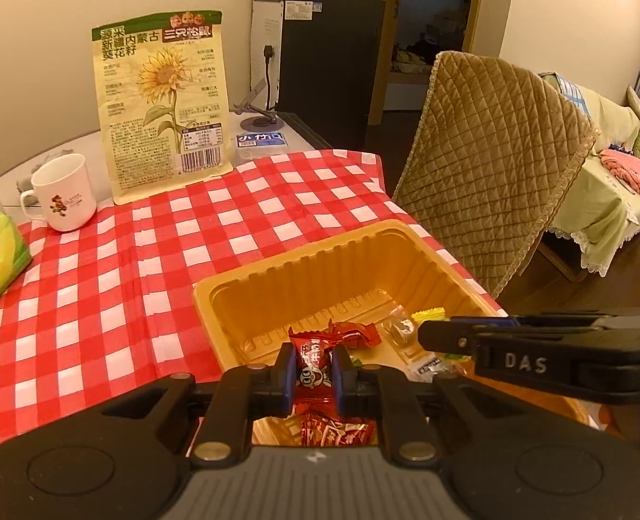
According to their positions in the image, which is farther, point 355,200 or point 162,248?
point 355,200

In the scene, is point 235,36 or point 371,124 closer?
point 235,36

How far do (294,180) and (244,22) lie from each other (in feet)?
2.599

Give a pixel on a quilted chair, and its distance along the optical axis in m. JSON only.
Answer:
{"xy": [498, 166], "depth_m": 0.700}

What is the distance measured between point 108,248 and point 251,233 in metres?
0.184

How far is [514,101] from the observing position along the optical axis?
620mm

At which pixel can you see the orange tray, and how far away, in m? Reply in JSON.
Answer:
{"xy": [278, 269], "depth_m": 0.293}

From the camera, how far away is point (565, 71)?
1607 mm

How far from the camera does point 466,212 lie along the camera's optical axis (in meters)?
0.812

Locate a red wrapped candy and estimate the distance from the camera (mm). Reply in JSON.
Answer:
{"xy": [316, 362], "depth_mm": 135}

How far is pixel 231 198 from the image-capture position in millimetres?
469

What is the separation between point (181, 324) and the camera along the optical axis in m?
0.311

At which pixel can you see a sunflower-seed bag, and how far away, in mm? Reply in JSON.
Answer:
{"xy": [163, 100], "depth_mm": 421}

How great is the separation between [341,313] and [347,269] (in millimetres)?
44

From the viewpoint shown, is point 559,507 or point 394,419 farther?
point 394,419

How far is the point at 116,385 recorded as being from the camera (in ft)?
0.838

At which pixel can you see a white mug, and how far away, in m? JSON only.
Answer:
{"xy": [65, 192], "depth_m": 0.352}

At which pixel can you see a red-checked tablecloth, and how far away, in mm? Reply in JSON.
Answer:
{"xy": [91, 274], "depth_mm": 343}

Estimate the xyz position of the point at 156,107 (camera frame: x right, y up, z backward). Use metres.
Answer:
(-0.228, 0.215, -0.420)

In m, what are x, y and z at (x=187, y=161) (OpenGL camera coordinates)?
(-0.194, 0.145, -0.474)

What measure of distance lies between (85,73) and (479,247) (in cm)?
124.0

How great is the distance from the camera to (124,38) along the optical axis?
1.160ft

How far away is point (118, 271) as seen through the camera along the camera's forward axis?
13.79 inches
